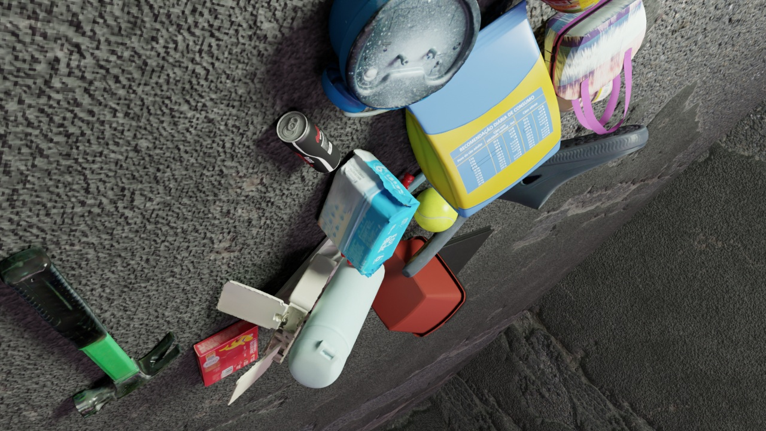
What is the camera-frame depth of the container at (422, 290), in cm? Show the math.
Edges: (397, 246), (454, 313)
True size across the view ~ 14.7 cm
Apparent size = sqrt((454 - 397)**2 + (313 - 246)**2) = 88 px
Focal length ~ 550 px
Depth = focal length * true size / apparent size = 550 * 14.7 / 88 = 91.9 cm
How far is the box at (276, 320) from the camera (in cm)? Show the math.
Edges: (316, 250), (227, 404)
True size across the view ~ 22.7 cm
Apparent size = sqrt((316 - 227)**2 + (404 - 250)**2) = 178 px
Depth = focal length * true size / apparent size = 550 * 22.7 / 178 = 70.1 cm
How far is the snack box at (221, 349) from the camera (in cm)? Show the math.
Edges: (198, 366), (258, 334)
True size across the view ~ 9.9 cm
Apparent size = sqrt((258 - 198)**2 + (366 - 334)**2) = 68 px
Depth = focal length * true size / apparent size = 550 * 9.9 / 68 = 80.1 cm
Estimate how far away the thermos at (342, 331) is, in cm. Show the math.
Edges: (357, 271), (304, 386)
True size across the view ~ 16.3 cm
Apparent size = sqrt((357 - 304)**2 + (386 - 271)**2) = 127 px
Depth = focal length * true size / apparent size = 550 * 16.3 / 127 = 70.6 cm
